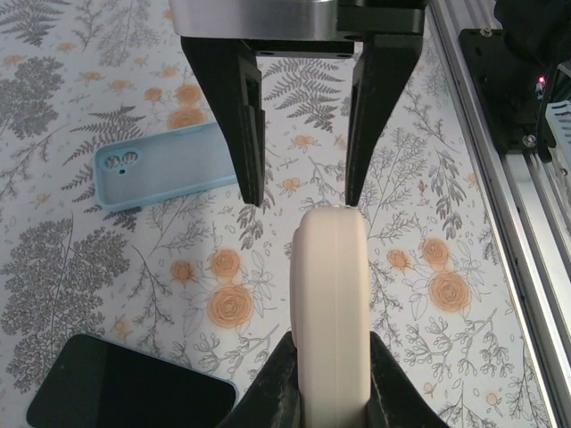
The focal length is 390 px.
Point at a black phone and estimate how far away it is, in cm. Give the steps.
Pixel: (109, 387)
Opposite edges: (44, 381), (225, 381)
Apparent size = 225 - 44 = 181 px
Real size: about 13.8 cm
Depth = focal length * real size / apparent size = 390 * 13.8 / 181 = 29.7 cm
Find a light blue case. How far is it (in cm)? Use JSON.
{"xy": [159, 167], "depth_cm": 39.9}
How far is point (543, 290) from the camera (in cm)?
37.1
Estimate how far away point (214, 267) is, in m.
0.358
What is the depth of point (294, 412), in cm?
6.6
